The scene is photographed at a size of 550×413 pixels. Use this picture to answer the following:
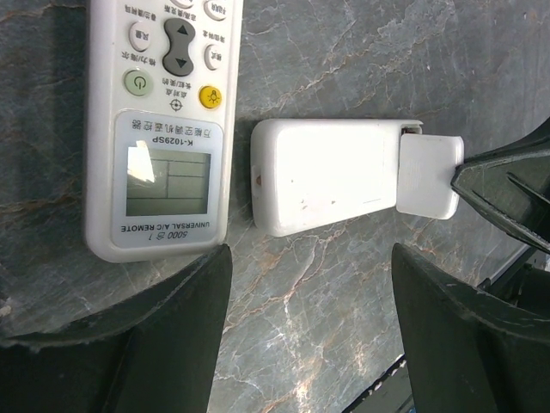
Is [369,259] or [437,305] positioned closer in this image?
[437,305]

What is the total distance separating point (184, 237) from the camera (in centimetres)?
14.0

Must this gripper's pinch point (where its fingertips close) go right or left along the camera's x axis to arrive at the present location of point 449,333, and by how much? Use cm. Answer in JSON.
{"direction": "right", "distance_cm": 2.6}

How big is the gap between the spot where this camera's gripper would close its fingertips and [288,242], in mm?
52

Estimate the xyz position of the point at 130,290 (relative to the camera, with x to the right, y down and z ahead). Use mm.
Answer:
(-57, 33, 154)

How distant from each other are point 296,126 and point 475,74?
222mm

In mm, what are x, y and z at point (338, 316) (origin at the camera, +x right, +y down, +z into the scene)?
(41, 71, 237)

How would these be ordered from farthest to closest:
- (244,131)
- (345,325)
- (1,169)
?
(345,325), (244,131), (1,169)

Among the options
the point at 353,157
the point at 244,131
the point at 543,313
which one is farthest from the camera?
the point at 543,313

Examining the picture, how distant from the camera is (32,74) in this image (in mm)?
125

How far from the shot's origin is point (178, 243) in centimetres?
13.9

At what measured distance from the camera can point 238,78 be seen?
16.8 cm

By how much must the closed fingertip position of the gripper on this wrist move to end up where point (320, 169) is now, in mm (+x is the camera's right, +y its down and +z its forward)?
(8, -37, 33)

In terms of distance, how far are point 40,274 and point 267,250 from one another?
96mm

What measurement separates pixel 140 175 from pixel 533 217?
221 mm

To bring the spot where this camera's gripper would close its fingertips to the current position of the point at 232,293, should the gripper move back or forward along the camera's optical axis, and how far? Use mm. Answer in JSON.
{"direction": "forward", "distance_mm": 35}

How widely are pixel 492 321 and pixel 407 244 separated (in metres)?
0.212

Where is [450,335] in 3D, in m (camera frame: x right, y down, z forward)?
(0.040, 0.030, 0.081)

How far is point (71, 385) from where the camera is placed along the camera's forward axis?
57 millimetres

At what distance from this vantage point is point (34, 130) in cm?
12.7

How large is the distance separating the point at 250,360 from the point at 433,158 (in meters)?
0.151

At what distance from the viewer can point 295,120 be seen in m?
0.171

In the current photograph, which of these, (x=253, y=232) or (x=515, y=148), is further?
(x=515, y=148)

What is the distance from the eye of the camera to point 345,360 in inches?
9.84

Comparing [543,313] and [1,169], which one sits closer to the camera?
[1,169]

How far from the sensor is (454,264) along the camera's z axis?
0.330m

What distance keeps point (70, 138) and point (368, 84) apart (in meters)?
0.160
